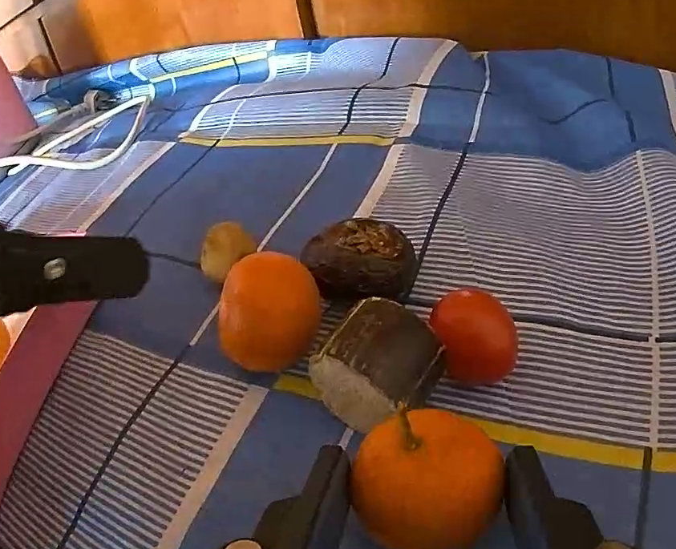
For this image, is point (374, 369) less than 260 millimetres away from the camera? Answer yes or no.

Yes

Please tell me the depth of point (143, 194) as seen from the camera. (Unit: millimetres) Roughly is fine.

It's roughly 291 millimetres from the lens.

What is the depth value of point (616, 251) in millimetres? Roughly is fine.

Its depth is about 176 millimetres.

